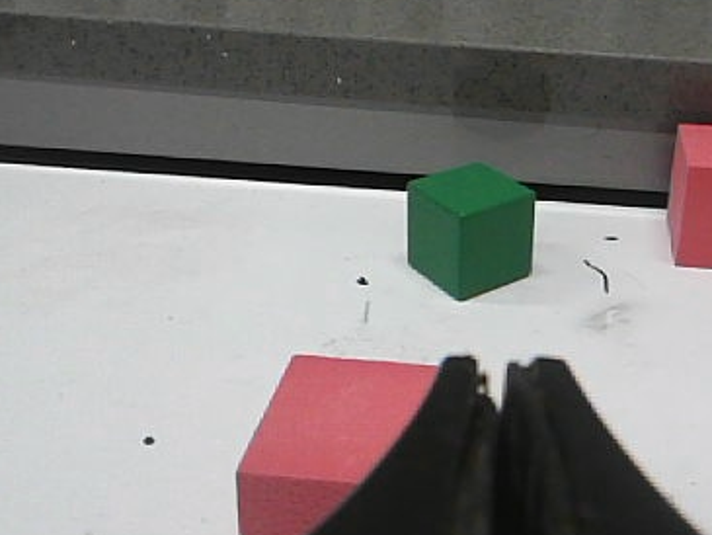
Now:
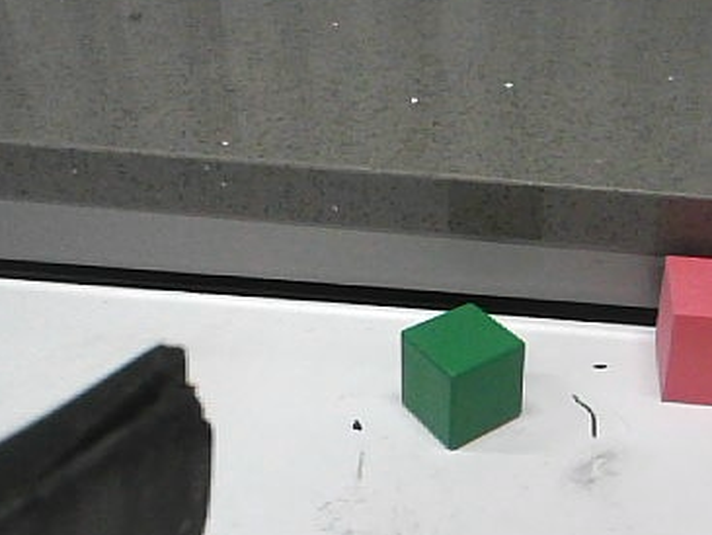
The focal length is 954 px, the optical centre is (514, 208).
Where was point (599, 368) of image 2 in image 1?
[611, 239]
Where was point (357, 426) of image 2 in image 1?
[363, 282]
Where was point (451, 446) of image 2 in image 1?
[460, 297]
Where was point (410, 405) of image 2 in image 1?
[417, 263]
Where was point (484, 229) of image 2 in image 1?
[492, 102]
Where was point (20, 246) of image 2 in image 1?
[15, 129]
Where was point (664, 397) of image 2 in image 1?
[677, 260]
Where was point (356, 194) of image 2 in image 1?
[360, 65]
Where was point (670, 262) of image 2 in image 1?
[682, 129]
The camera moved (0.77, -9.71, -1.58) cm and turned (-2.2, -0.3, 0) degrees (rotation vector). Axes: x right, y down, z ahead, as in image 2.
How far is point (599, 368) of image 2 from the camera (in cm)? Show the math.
Match in image 1: (611, 239)
Lens distortion: small
Corrected for the turn = (611, 239) rotated by (2.2, 0.3, 0) degrees = (616, 202)
Shift in y = 202 - 368 = -166 px
Pixels from centre = 202 - 208 = -6 px
Depth = (focal length * move down - pixels from centre * move ahead) / shift = (954 * (-9.71) - (-6) * (-1.58)) / (-166) = (-9263.34 - 9.48) / (-166) = -9272.82 / (-166) = 55.9 cm
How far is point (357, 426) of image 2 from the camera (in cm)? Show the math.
Match in image 1: (363, 282)
Lens distortion: small
Corrected for the turn = (363, 282) rotated by (2.2, 0.3, 0) degrees = (368, 245)
Shift in y = 245 - 426 = -181 px
Pixels from centre = 245 - 208 = 37 px
Depth = (focal length * move down - pixels from centre * move ahead) / shift = (954 * (-9.71) - 37 * (-1.58)) / (-181) = (-9263.34 - (-58.46)) / (-181) = -9204.88 / (-181) = 50.9 cm
